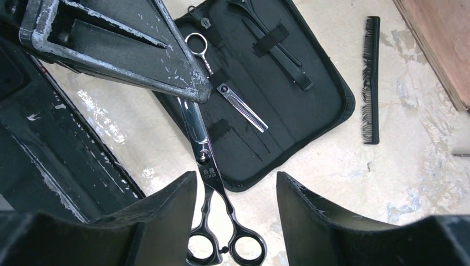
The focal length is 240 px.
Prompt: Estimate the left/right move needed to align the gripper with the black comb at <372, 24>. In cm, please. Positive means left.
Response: -18.2

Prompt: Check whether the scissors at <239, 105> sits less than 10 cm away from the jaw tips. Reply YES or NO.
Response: NO

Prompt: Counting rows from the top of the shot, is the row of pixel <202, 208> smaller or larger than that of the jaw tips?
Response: larger

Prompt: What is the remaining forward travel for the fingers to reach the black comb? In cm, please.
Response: 24.6

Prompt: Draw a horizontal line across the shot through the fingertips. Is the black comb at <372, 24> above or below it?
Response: above

